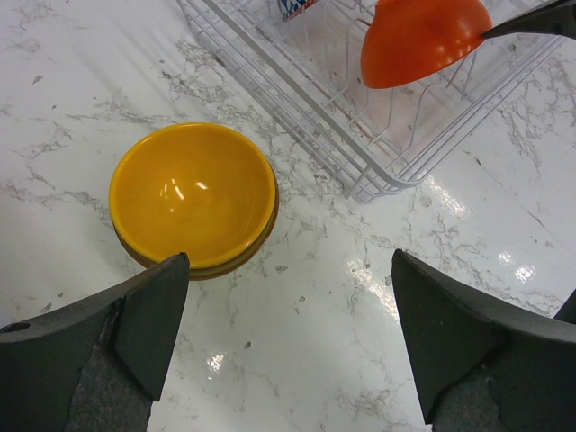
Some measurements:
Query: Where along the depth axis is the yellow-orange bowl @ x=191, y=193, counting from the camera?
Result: 274 mm
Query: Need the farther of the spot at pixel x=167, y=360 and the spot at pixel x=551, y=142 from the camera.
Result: The spot at pixel x=551, y=142
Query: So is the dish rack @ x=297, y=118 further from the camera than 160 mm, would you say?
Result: Yes
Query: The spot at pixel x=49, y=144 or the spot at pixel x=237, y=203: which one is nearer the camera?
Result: The spot at pixel x=237, y=203
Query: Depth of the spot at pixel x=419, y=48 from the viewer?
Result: 275 mm
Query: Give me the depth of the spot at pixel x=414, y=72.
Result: 280 mm
